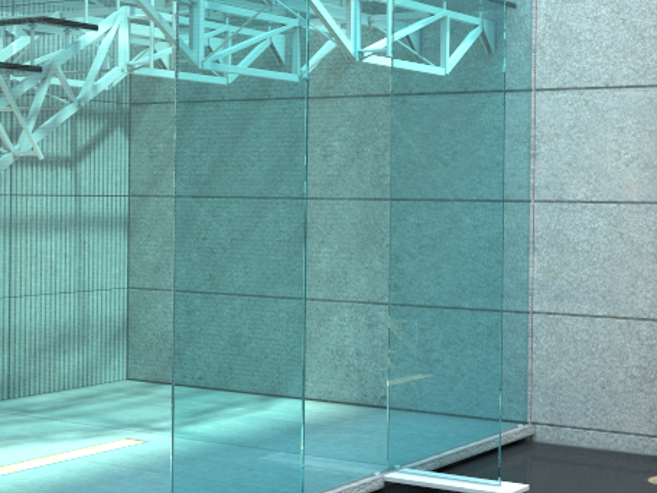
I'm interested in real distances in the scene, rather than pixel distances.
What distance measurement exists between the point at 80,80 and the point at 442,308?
1.38 m

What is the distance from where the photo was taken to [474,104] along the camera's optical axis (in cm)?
365

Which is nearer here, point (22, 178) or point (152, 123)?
point (22, 178)

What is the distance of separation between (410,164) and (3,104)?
1451mm

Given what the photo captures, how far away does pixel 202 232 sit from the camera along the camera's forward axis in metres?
3.02

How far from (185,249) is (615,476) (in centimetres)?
175

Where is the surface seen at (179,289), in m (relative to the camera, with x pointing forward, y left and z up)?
(3.06, 0.35, -0.10)

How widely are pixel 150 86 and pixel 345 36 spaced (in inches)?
31.8

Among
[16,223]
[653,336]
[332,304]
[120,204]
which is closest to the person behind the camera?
[16,223]

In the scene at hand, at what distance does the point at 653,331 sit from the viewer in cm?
435

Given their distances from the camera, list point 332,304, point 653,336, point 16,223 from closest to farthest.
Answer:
point 16,223
point 332,304
point 653,336

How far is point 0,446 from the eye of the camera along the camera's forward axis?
8.78 feet

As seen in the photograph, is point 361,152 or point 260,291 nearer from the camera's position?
point 260,291

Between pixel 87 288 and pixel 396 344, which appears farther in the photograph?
pixel 396 344

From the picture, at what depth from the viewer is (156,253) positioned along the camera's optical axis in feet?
9.91

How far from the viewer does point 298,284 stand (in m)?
2.86

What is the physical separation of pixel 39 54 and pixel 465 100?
1378 mm

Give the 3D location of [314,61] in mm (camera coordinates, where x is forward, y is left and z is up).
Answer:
(3495, 39, 505)

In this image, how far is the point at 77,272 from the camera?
9.26 feet

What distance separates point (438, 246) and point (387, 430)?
1.90ft

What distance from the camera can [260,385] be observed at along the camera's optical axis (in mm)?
2929

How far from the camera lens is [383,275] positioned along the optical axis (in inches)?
150

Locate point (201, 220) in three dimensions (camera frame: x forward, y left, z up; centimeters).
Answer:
(302, 29, 6)
